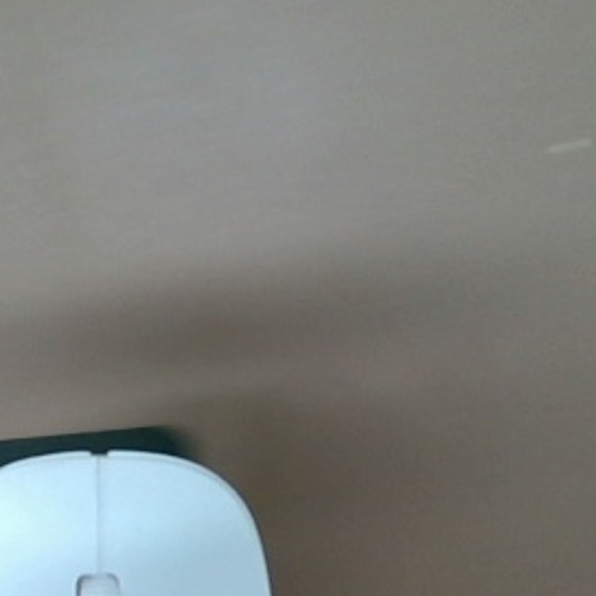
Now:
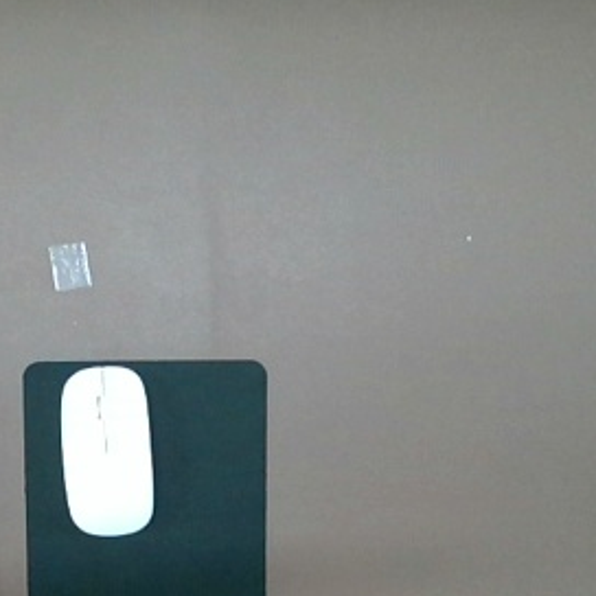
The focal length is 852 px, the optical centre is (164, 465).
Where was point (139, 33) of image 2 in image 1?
out of view
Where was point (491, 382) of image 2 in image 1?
out of view
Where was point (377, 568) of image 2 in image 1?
out of view
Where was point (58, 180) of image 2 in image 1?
out of view
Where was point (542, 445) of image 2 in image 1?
out of view
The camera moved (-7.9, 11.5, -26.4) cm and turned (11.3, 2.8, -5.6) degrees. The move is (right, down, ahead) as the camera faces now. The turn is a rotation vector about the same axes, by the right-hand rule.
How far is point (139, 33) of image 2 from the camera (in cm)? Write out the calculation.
Match in image 1: out of view, so can't triangulate
Estimated depth ≈ 54.9 cm
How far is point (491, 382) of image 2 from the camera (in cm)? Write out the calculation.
Match in image 1: out of view, so can't triangulate
Estimated depth ≈ 57.1 cm
